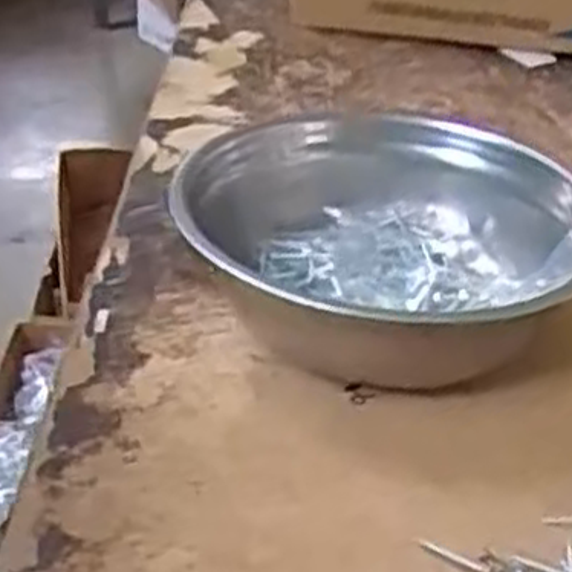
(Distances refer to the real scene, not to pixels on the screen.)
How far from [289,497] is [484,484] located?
0.081 meters

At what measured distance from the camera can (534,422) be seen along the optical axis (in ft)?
1.585

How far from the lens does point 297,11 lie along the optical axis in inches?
36.12

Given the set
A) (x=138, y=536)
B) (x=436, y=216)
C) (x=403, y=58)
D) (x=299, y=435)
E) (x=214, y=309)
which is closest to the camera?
(x=138, y=536)

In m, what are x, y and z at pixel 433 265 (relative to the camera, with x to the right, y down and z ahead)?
(0.074, -0.010, 0.549)

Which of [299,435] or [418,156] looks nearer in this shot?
[299,435]

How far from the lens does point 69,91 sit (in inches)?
103.30

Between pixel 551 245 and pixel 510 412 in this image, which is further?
pixel 551 245

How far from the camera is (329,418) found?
1.586 feet

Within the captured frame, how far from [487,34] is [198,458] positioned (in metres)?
0.563

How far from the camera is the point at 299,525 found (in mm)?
427

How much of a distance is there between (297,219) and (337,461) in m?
0.163

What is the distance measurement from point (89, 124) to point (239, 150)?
83.77 inches

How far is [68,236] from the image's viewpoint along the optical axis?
208.2cm

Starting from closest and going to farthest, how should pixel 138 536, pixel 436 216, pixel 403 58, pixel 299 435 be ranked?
pixel 138 536
pixel 299 435
pixel 436 216
pixel 403 58

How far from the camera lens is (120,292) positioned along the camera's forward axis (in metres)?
0.546

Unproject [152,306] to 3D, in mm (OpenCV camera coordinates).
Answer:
(-64, 10, 541)

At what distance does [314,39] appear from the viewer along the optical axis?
91.0 cm

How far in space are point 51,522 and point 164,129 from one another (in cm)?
37.3

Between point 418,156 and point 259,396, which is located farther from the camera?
point 418,156

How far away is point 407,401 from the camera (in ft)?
1.620

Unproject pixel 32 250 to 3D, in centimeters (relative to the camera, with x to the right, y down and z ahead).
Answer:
(-45.7, -6.2, 206.1)

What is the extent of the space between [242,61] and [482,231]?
0.308 m
